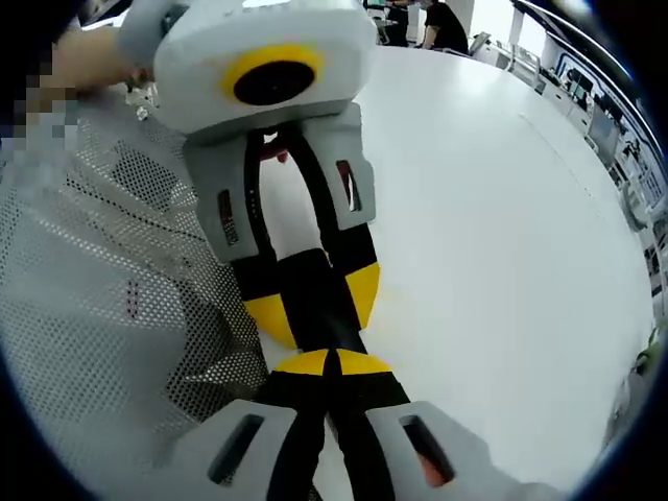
Input: How far do you reckon the point at (x=324, y=146) is from the point at (x=499, y=348)? Use metres. Roughly is fine. Just the number.
Output: 0.19
Input: How far do you reckon the point at (x=500, y=148) is from the point at (x=410, y=172)? Use metres. Roughly is fine. Just the number.
Output: 0.18
Input: How far do you reckon the point at (x=279, y=110) is from the point at (x=434, y=259)? Use metres. Roughly is fine. Just the number.
Output: 0.15
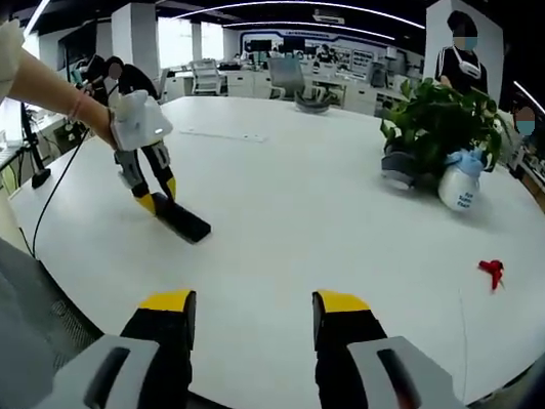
Input: How far do you reckon the point at (x=126, y=46) is from the point at (x=135, y=244)? Use metres. Roughly is fine. Just the number.
Output: 4.62
Input: How far do you reckon the point at (x=299, y=261) is from the point at (x=352, y=91)? Use metres. Roughly is fine. Just the number.
Output: 2.52
Input: How far do you reckon the point at (x=297, y=254) is from the point at (x=115, y=133)? Use metres. Roughly is fine. Just the number.
Output: 0.31
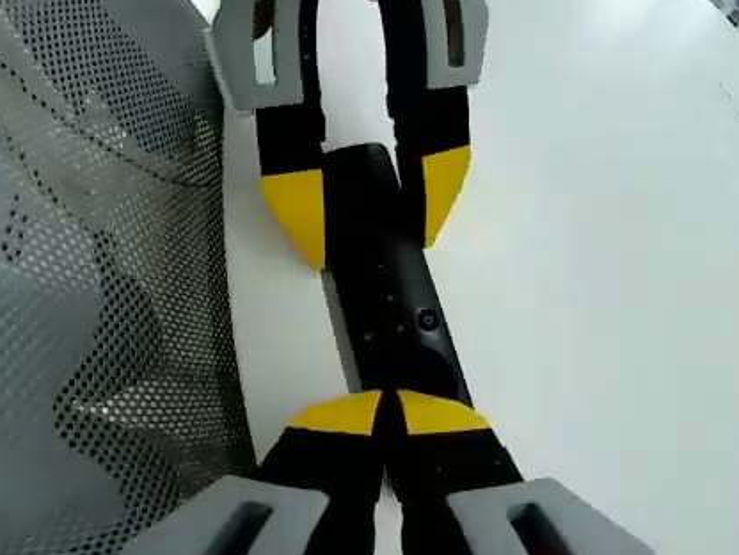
Input: How far do you reckon the point at (x=636, y=0) is from the point at (x=700, y=303)? Use metres. Roughly is fine. Just the number.
Output: 0.46
Input: How far do you reckon the point at (x=210, y=111) is from the point at (x=492, y=80)? Use metres. Roughly is fine. Just the number.
Output: 0.18
Input: How far do you reckon the point at (x=645, y=45) is from the point at (x=492, y=265)? Use metres. Roughly is fine. Just the number.
Output: 0.35
